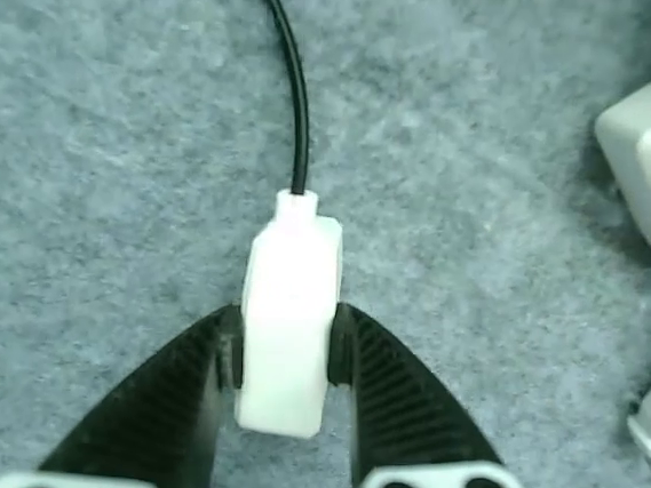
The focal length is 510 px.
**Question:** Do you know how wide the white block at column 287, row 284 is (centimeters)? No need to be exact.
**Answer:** Something like 2 centimeters.

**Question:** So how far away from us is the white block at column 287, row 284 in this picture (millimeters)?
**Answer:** It's 120 millimeters away.

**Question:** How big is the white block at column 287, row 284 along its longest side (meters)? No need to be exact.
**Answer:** 0.06 meters, roughly.

